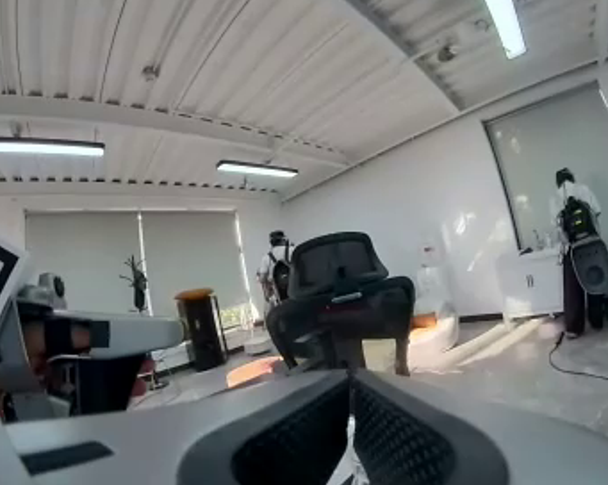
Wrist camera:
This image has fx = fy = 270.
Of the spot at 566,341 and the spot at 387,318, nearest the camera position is the spot at 387,318.
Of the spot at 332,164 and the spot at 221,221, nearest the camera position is the spot at 332,164.
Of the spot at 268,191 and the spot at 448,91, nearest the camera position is the spot at 448,91.
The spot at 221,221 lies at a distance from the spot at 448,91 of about four hundred eight centimetres.
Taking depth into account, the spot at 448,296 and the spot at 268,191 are three hundred sixty-four centimetres apart.
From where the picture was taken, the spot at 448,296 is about three hundred nine centimetres away.
